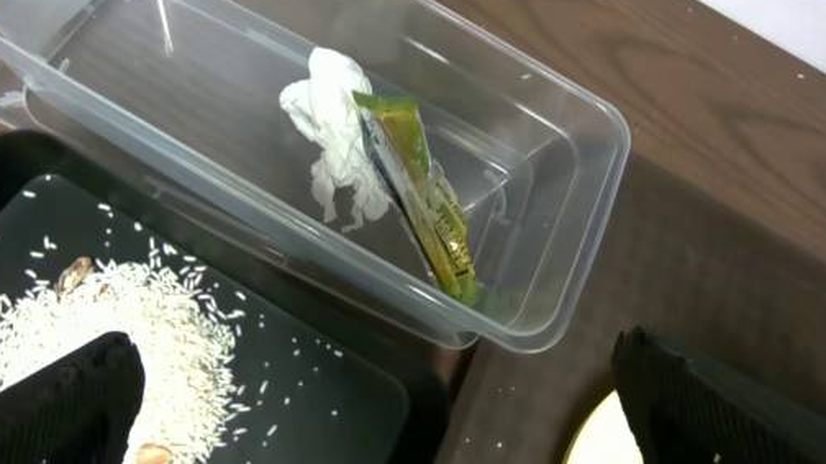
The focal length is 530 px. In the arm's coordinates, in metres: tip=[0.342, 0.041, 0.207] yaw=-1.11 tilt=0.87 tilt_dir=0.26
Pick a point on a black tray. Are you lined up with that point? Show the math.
Black tray: pixel (372, 384)
Where the gripper would land if lowered straight down: (279, 377)
Error right in the image ≈ 0.051 m
Error up in the image ≈ -0.003 m
Image right, in the arm's axes = (cos(yaw), sin(yaw)) = (cos(-1.11), sin(-1.11)) = (0.445, -0.896)
Image up, in the arm's axes = (-sin(yaw), cos(yaw)) = (0.896, 0.445)
Move = error right × image right + error up × image up = 0.051 × (0.445, -0.896) + (-0.003) × (0.896, 0.445) = (0.020, -0.047) m
Target = tip + move = (0.342, 0.041) + (0.020, -0.047) = (0.362, -0.006) m
Length of the move = √(0.020² + (-0.047)²) = 0.051 m
Lined up (within 0.02 m)? 0.051 ≥ 0.02, so no
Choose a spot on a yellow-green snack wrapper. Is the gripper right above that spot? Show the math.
Yellow-green snack wrapper: pixel (390, 120)
Where the gripper would land if lowered straight down: (279, 377)
Error right in the image ≈ 0.051 m
Error up in the image ≈ 0.140 m
Image right, in the arm's axes = (cos(yaw), sin(yaw)) = (cos(-1.11), sin(-1.11)) = (0.445, -0.896)
Image up, in the arm's axes = (-sin(yaw), cos(yaw)) = (0.896, 0.445)
Move = error right × image right + error up × image up = 0.051 × (0.445, -0.896) + 0.140 × (0.896, 0.445) = (0.148, 0.017) m
Target = tip + move = (0.342, 0.041) + (0.148, 0.017) = (0.490, 0.058) m
Length of the move = √(0.148² + 0.017²) = 0.149 m
Lined up (within 0.02 m)? 0.149 ≥ 0.02, so no
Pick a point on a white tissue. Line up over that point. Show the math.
White tissue: pixel (317, 104)
Where the gripper would land if lowered straight down: (279, 377)
Error right in the image ≈ 0.007 m
Error up in the image ≈ 0.149 m
Image right, in the arm's axes = (cos(yaw), sin(yaw)) = (cos(-1.11), sin(-1.11)) = (0.445, -0.896)
Image up, in the arm's axes = (-sin(yaw), cos(yaw)) = (0.896, 0.445)
Move = error right × image right + error up × image up = 0.007 × (0.445, -0.896) + 0.149 × (0.896, 0.445) = (0.137, 0.060) m
Target = tip + move = (0.342, 0.041) + (0.137, 0.060) = (0.479, 0.101) m
Length of the move = √(0.137² + 0.060²) = 0.150 m
Already lined up (within 0.02 m)? 0.150 ≥ 0.02, so no
